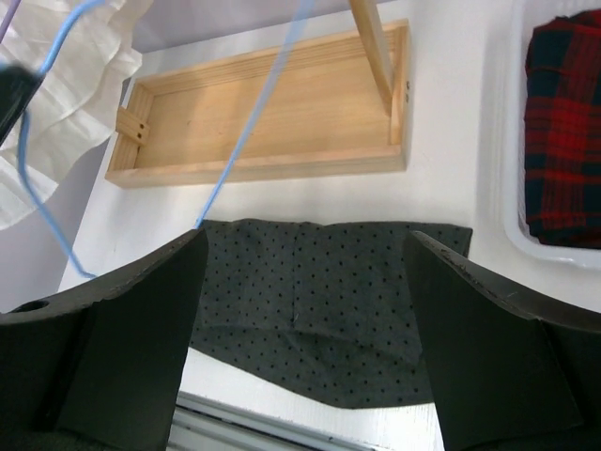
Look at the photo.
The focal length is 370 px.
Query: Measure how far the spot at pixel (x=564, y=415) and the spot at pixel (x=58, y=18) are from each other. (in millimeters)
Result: About 631 millimeters, straight-line.
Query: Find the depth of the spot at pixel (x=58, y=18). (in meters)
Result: Looks like 0.482 meters.
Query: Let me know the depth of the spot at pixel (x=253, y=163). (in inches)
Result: 25.2 inches from the camera.
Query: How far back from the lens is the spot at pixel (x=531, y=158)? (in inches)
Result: Around 16.9 inches.
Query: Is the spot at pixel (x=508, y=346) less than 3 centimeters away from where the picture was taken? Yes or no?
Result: No
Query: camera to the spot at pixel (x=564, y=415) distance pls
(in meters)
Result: 0.063 meters, roughly.
